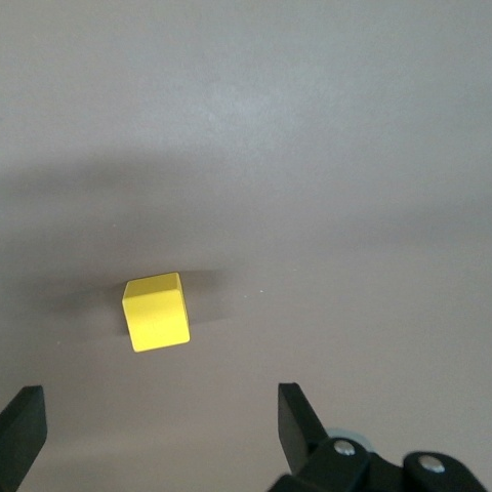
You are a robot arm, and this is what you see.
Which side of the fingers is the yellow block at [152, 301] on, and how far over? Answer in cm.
Probably 1.8 cm to the left.
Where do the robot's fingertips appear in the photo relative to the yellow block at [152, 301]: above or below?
The robot's fingertips appear below the yellow block at [152, 301] in the photo.
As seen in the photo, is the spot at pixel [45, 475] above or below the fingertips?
In the photo, the spot at pixel [45, 475] is below the fingertips.
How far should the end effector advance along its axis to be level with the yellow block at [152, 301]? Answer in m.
Still 0.176 m.
